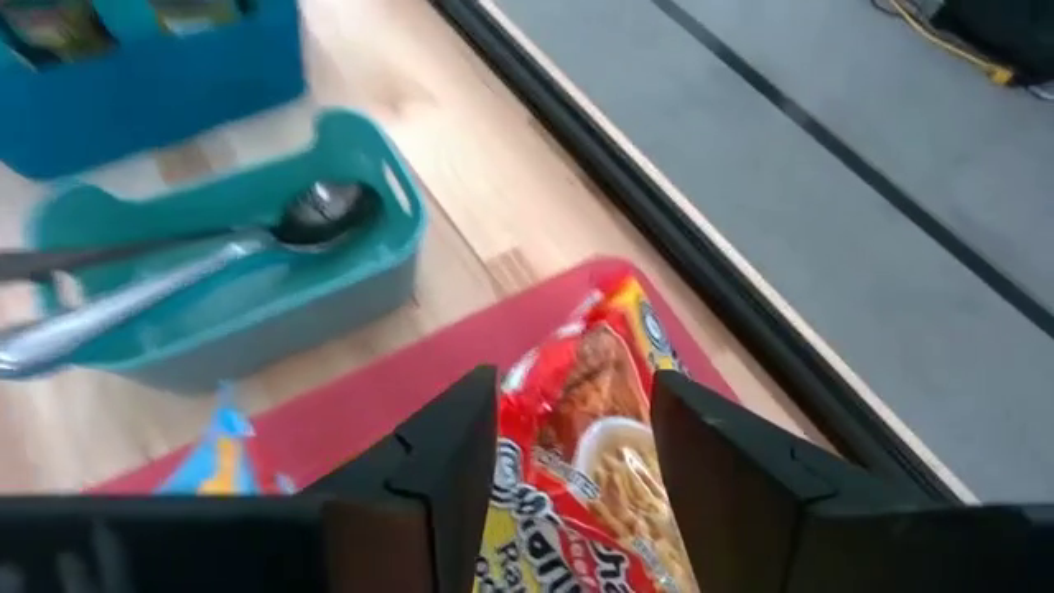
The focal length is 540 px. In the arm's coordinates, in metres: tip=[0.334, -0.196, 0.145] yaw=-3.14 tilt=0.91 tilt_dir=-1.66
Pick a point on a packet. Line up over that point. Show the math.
Packet: at (580, 532)
Spot straight below the gripper: (549, 443)
Offset right in the image: about 0.008 m
Offset up in the image: about -0.022 m
Image right, in the arm's axes = (cos(yaw), sin(yaw)) = (cos(-3.14), sin(-3.14)) = (-1.000, -0.002)
Image up, in the arm's axes = (-sin(yaw), cos(yaw)) = (0.002, -1.000)
Move = offset right * image right + offset up * image up = 0.008 * (-1.000, -0.002) + (-0.022) * (0.002, -1.000) = (-0.008, 0.022) m
Target = tip + move = (0.334, -0.196) + (-0.008, 0.022) = (0.326, -0.174) m
Length of the move = sqrt((-0.008)^2 + 0.022^2) = 0.023 m
Lined up before moving (within 0.02 m)? 0.023 >= 0.02, so no
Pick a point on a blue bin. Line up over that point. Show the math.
Blue bin: at (93, 109)
Spot straight below the gripper: (549, 443)
Offset right in the image: about -0.230 m
Offset up in the image: about 0.190 m
Image right, in the arm's axes = (cos(yaw), sin(yaw)) = (cos(-3.14), sin(-3.14)) = (-1.000, -0.002)
Image up, in the arm's axes = (-sin(yaw), cos(yaw)) = (0.002, -1.000)
Move = offset right * image right + offset up * image up = -0.230 * (-1.000, -0.002) + 0.190 * (0.002, -1.000) = (0.230, -0.190) m
Target = tip + move = (0.334, -0.196) + (0.230, -0.190) = (0.564, -0.386) m
Length of the move = sqrt(0.230^2 + (-0.190)^2) = 0.298 m
Lined up before moving (within 0.02 m)? 0.298 >= 0.02, so no
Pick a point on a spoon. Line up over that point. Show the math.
Spoon: at (335, 211)
Spot straight below the gripper: (549, 443)
Offset right in the image: about -0.099 m
Offset up in the image: about 0.147 m
Image right, in the arm's axes = (cos(yaw), sin(yaw)) = (cos(-3.14), sin(-3.14)) = (-1.000, -0.002)
Image up, in the arm's axes = (-sin(yaw), cos(yaw)) = (0.002, -1.000)
Move = offset right * image right + offset up * image up = -0.099 * (-1.000, -0.002) + 0.147 * (0.002, -1.000) = (0.099, -0.147) m
Target = tip + move = (0.334, -0.196) + (0.099, -0.147) = (0.433, -0.343) m
Length of the move = sqrt(0.099^2 + (-0.147)^2) = 0.177 m
Lined up before moving (within 0.02 m)? 0.177 >= 0.02, so no
